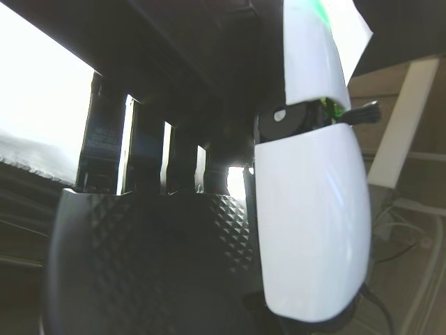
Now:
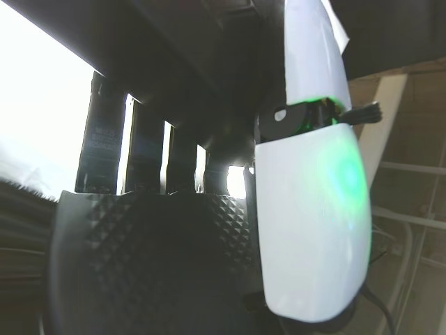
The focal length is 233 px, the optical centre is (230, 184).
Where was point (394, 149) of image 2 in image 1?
[424, 139]
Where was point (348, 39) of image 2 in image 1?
[371, 32]
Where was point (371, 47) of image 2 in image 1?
[396, 38]
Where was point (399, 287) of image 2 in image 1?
[427, 282]
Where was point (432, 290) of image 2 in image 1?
out of view
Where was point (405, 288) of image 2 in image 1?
[434, 282]
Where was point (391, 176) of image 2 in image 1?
[421, 167]
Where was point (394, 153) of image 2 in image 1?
[424, 143]
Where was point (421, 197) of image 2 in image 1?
out of view
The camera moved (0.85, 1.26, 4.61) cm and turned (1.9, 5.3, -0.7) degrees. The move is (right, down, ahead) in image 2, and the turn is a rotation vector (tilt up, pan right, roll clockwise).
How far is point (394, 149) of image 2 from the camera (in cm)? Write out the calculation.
Same point in image 1: (424, 139)
Lens distortion: too large to triangulate
Depth by eye ≈ 201.9 cm
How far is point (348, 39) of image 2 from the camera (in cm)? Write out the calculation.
Same point in image 1: (371, 32)
Lens distortion: too large to triangulate
Depth by eye ≈ 72.6 cm
